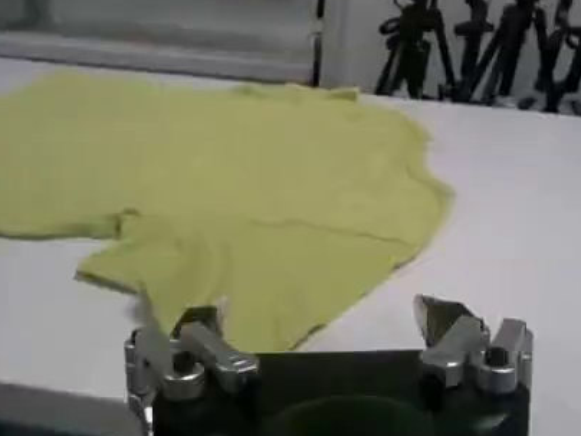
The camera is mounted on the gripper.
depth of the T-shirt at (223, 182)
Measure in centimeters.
41.5 cm.

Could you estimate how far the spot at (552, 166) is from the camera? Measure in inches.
19.6 in.

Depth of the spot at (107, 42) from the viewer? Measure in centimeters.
128.9 cm.

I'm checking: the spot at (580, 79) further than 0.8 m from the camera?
Yes.

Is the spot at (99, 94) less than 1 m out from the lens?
Yes.

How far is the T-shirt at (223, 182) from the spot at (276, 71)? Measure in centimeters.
81.2 cm.

